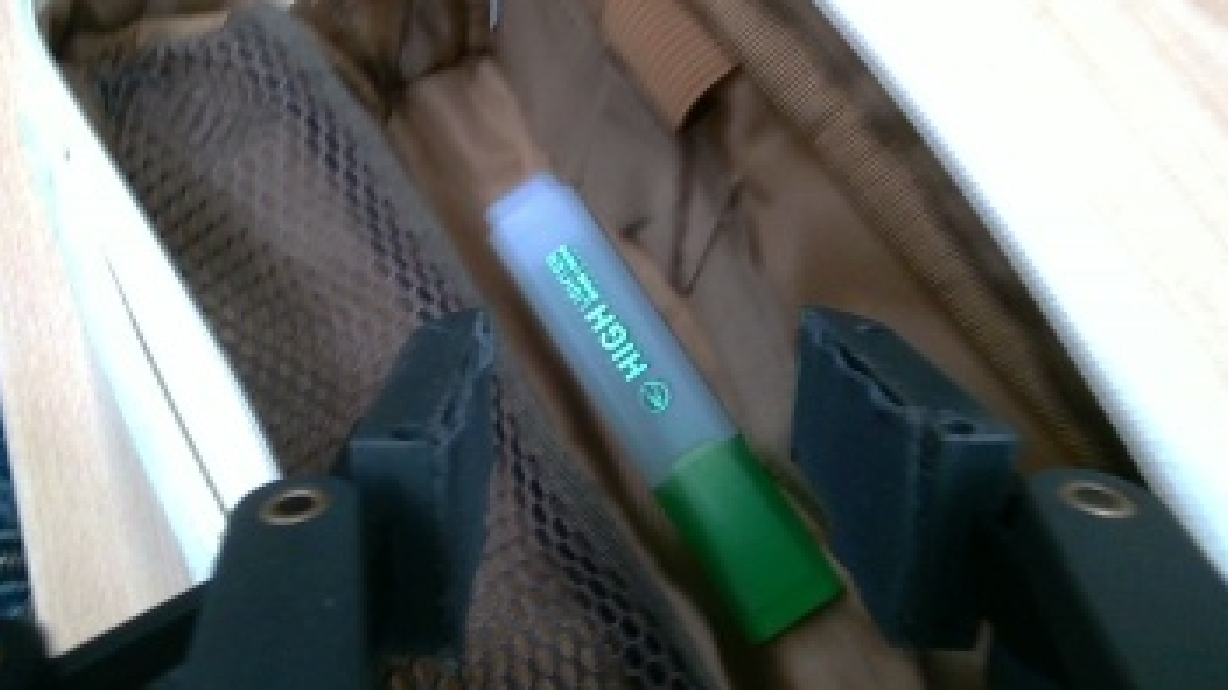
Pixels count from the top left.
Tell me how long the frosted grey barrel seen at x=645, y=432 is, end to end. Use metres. 0.077 metres
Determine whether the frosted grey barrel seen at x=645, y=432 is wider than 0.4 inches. yes
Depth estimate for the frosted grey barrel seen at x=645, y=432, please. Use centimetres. 17.3 centimetres
